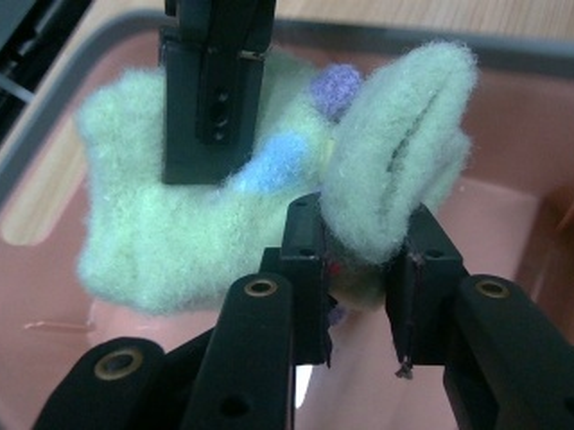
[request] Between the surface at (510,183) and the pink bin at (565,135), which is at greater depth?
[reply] surface at (510,183)
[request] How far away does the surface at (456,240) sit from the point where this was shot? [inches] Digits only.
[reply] 7.1
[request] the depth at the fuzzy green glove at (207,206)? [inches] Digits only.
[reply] 4.8
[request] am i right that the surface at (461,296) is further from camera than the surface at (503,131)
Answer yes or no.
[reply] No.
